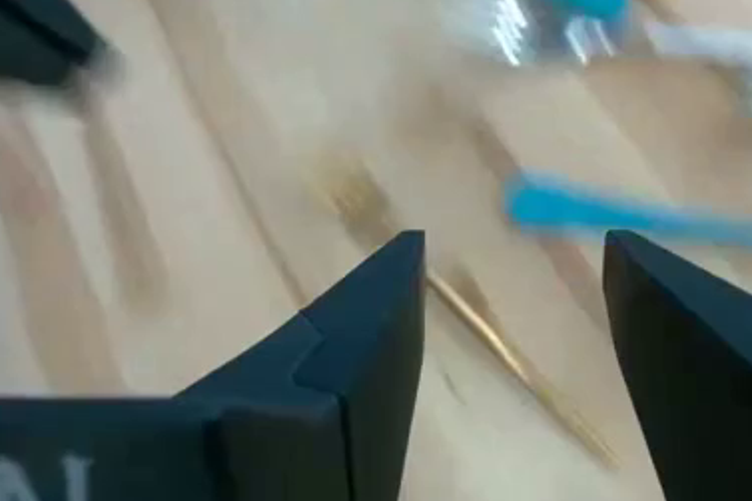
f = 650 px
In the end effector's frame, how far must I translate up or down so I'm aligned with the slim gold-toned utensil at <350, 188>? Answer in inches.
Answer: 2.6 down
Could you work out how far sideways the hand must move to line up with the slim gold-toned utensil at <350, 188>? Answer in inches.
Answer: 2.7 to the left
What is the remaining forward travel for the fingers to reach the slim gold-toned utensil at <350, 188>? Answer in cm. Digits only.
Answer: 18.8
